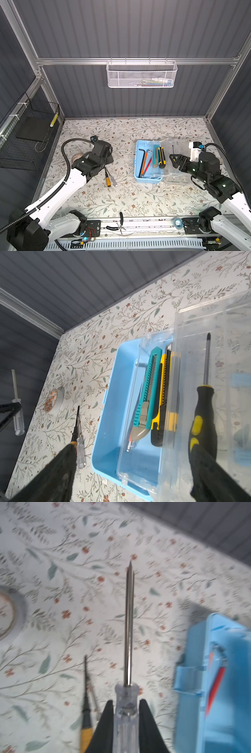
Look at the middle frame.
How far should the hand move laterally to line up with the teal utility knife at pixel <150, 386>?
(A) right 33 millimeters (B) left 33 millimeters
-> (A) right 33 millimeters
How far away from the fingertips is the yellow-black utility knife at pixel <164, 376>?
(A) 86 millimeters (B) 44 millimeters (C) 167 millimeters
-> (C) 167 millimeters
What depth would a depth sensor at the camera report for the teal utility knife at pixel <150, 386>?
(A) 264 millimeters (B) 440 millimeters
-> (A) 264 millimeters
